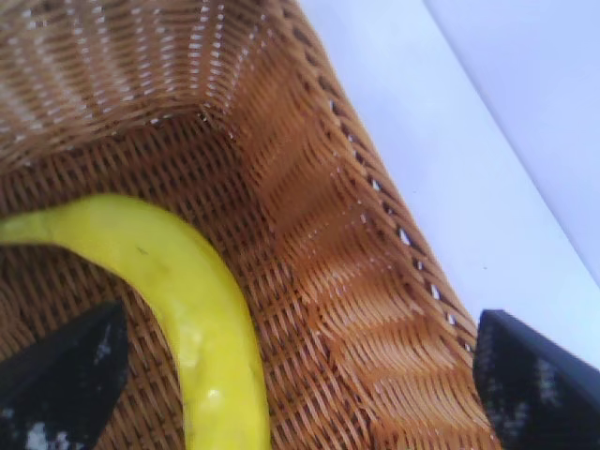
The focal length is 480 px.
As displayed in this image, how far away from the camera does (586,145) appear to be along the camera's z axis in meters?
0.286

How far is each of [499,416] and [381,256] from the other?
0.086 m

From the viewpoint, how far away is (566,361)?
9.4cm

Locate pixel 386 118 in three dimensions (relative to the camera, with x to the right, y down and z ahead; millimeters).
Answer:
(50, -58, 288)

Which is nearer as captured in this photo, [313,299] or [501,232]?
[313,299]

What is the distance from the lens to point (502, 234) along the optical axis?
0.972 ft

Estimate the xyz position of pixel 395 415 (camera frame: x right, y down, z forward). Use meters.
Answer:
(0.041, 0.090, 0.217)

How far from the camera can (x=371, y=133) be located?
11.10 inches

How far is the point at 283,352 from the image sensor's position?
9.02 inches

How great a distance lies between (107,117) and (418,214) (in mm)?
173

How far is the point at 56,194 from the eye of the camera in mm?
215

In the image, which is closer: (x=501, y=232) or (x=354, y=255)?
(x=354, y=255)

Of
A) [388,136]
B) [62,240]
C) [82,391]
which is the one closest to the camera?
[82,391]

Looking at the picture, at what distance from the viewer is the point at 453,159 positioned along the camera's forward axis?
0.974 feet

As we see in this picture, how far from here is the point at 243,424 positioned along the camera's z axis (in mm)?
187

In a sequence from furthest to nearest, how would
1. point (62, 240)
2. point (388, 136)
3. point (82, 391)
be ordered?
point (388, 136) > point (62, 240) > point (82, 391)

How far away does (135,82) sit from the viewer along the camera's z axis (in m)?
0.214

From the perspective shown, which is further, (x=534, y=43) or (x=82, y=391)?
(x=534, y=43)

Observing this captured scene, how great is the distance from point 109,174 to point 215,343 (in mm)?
95

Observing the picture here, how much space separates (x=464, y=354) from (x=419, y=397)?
3.6 cm

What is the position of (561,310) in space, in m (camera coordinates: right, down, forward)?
(0.159, 0.059, 0.298)

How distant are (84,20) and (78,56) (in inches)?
0.64
